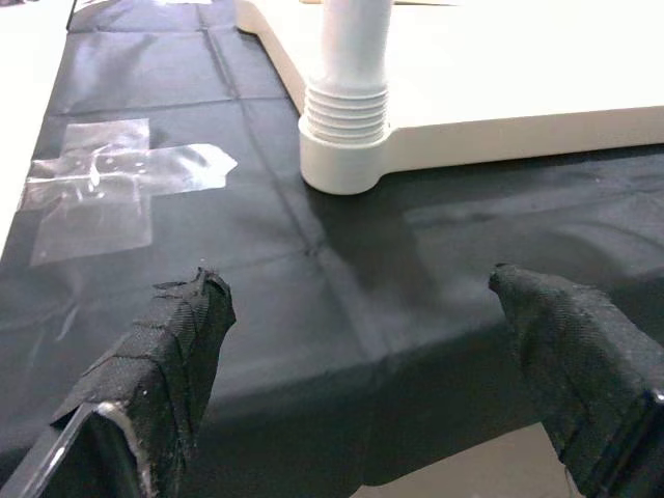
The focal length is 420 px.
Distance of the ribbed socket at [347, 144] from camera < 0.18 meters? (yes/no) No
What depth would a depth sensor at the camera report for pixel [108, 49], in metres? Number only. 0.404
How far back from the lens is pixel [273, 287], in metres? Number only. 0.205
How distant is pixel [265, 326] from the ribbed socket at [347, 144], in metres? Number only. 0.115
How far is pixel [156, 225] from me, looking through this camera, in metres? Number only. 0.228
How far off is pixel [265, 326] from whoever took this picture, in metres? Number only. 0.187
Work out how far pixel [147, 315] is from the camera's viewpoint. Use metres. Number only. 0.074
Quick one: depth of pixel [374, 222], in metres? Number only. 0.247
